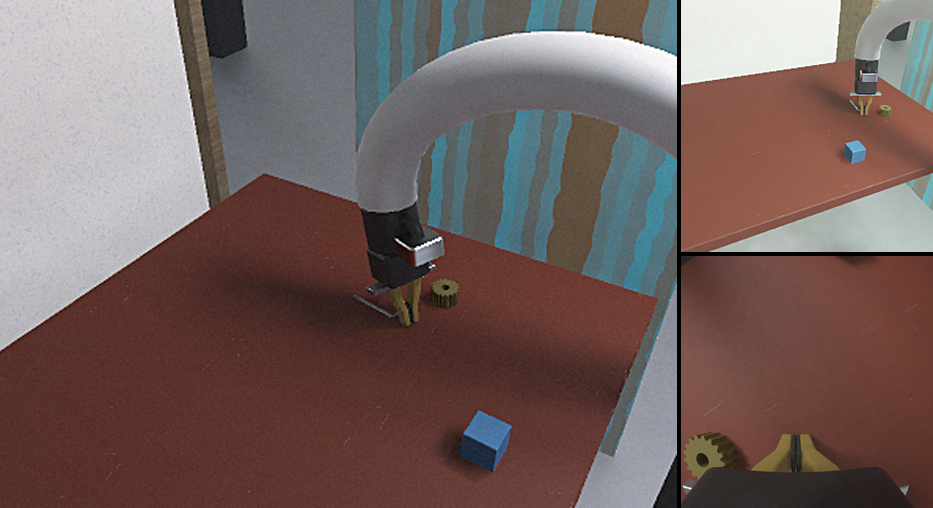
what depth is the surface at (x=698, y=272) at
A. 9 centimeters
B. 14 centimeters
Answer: B
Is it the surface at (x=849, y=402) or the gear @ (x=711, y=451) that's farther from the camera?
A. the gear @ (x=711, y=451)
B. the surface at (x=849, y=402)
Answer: B
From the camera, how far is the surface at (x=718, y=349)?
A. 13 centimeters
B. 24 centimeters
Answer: A
